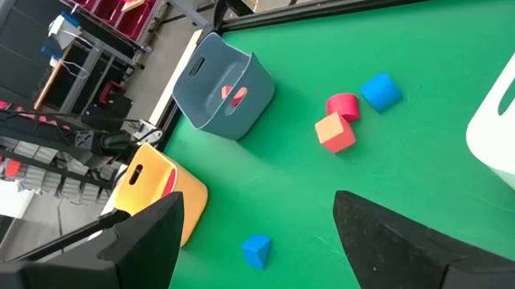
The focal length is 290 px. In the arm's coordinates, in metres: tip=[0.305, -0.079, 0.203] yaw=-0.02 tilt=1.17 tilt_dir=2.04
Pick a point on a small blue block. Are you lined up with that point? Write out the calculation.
Small blue block: at (381, 92)
Spot straight below the gripper: (439, 274)
Error right in the image ≈ 0.013 m (measured parallel to the ground, though from here the point appears left of the landing spot)
Error up in the image ≈ 0.179 m
Image right, in the arm's axes = (cos(yaw), sin(yaw)) = (cos(-0.02), sin(-0.02)) = (1.000, -0.020)
Image up, in the arm's axes = (-sin(yaw), cos(yaw)) = (0.020, 1.000)
Move = error right * image right + error up * image up = 0.013 * (1.000, -0.020) + 0.179 * (0.020, 1.000) = (0.017, 0.179) m
Goal = tip + move = (0.305, -0.079) + (0.017, 0.179) = (0.322, 0.100) m
Distance to move = sqrt(0.017^2 + 0.179^2) = 0.180 m
Lined up (within 0.02 m)? 0.180 >= 0.02, so no
